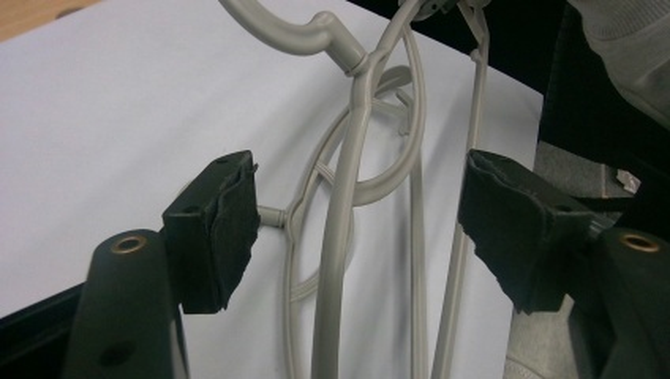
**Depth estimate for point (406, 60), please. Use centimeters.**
43.4 cm

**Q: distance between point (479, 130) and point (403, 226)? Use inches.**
6.4 in

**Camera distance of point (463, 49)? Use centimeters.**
49.2 cm

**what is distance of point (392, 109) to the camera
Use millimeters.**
367 mm

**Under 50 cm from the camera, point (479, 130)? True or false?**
True

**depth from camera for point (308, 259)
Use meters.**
0.256 m

